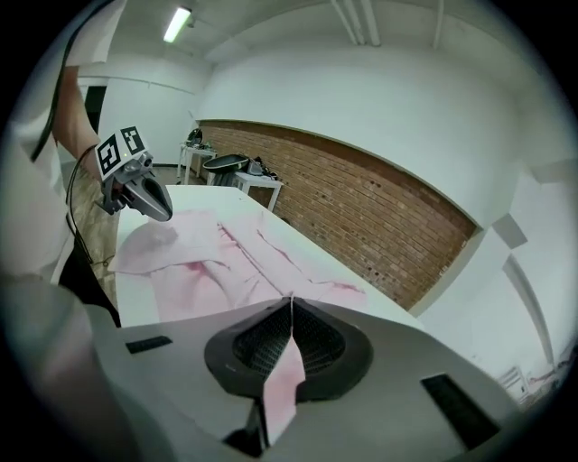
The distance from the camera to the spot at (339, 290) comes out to 35.5 cm.
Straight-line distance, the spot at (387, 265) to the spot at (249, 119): 263.3 cm.
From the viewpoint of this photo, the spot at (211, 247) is 30.6 cm away.
